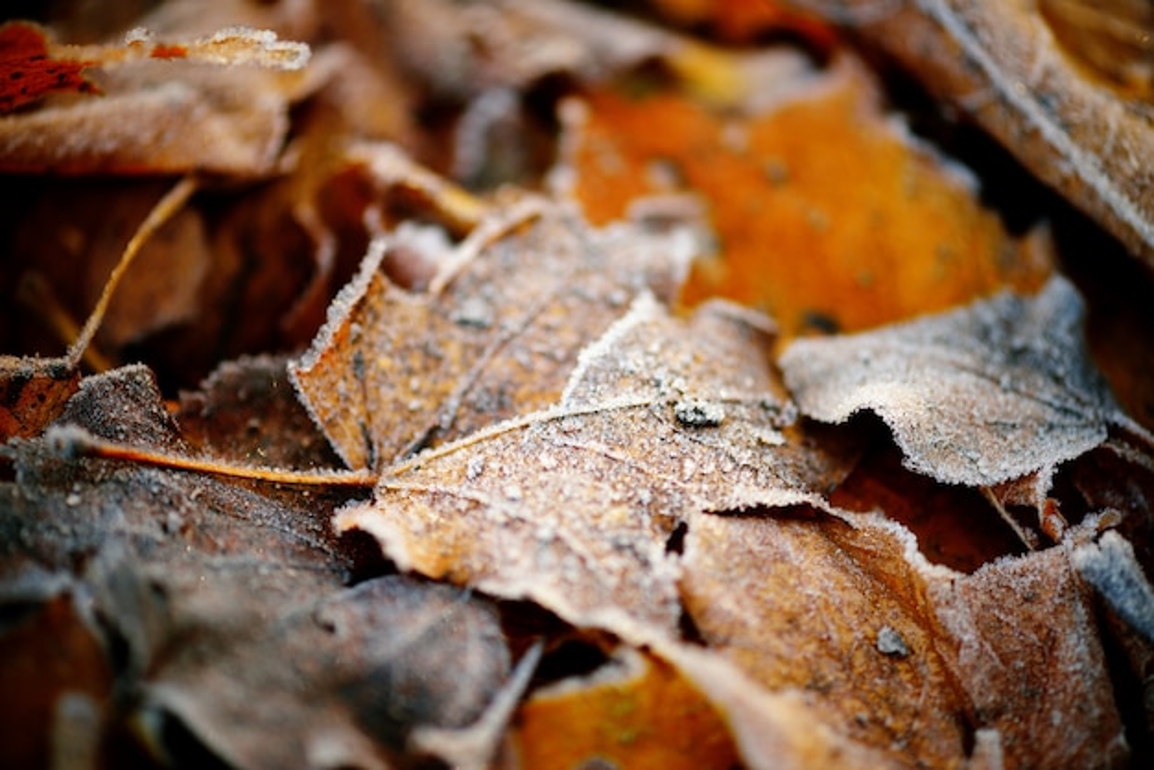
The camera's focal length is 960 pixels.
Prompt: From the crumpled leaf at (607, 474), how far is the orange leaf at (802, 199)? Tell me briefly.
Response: Looks like 6.5 cm.

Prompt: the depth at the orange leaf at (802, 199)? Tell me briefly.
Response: Roughly 13.3 cm from the viewpoint.

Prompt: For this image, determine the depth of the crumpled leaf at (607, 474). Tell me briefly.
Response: Estimated at 8.5 cm.

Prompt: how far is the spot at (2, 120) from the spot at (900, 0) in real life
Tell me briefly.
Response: Around 10.6 cm, point to point.

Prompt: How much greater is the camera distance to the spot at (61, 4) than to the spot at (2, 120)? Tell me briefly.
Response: Around 2.8 cm deeper.

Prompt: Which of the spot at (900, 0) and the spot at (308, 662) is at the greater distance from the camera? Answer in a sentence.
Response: I think the spot at (900, 0).

